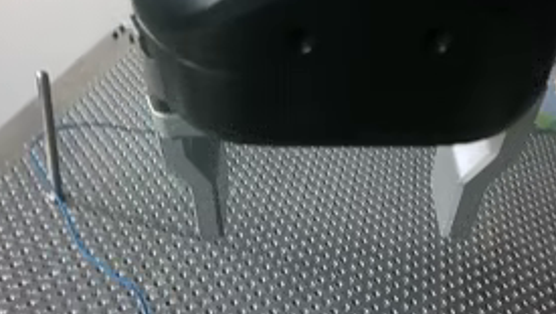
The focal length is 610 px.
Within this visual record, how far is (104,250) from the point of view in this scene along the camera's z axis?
0.644m

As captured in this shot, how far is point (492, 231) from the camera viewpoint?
29.83 inches

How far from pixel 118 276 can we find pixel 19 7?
1308 mm

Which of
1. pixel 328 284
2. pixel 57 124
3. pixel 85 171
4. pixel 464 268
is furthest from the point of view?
pixel 57 124

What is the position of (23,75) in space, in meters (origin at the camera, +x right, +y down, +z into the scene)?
(-0.729, -0.230, 1.795)

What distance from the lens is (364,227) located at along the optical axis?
0.732m

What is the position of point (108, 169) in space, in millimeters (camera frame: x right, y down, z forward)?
(-209, 15, 762)

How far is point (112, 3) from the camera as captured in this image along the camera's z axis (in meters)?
1.611

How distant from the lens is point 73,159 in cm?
76.9

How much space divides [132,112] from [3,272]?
33.3 cm

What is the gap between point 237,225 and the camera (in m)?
0.704

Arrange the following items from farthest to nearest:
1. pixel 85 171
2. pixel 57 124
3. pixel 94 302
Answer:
pixel 57 124 > pixel 85 171 > pixel 94 302

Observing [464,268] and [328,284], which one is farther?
[464,268]

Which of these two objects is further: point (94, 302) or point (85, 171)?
point (85, 171)

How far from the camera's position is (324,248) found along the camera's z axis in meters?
0.692

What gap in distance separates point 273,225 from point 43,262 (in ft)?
0.822

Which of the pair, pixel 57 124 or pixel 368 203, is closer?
pixel 368 203

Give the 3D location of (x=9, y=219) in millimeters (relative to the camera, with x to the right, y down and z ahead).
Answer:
(-288, 68, 663)

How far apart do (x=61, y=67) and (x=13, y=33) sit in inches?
5.97

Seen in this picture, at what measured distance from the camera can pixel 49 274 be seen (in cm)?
60.6

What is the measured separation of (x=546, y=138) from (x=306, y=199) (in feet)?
1.505

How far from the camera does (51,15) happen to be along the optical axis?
1.665 m

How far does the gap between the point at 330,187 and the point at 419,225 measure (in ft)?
0.404
